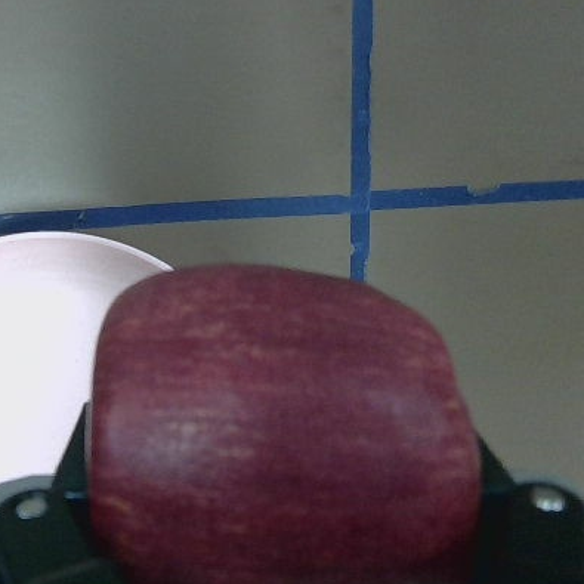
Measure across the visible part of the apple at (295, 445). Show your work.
Real size ≈ 6.8 cm
Edges: (89, 445), (476, 445)
Size in pixels = 476 − 89 = 387 px
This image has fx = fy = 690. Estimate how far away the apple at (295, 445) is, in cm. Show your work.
Distance from the camera = focal length × real size ÷ size in pixels = 690 × 6.8 ÷ 387 = 12.1 cm
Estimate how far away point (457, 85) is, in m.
0.338
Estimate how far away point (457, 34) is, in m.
0.332
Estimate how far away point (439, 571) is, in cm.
11.6
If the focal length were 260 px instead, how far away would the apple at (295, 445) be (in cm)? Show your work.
Distance from the camera = focal length × real size ÷ size in pixels = 260 × 6.8 ÷ 387 = 4.6 cm
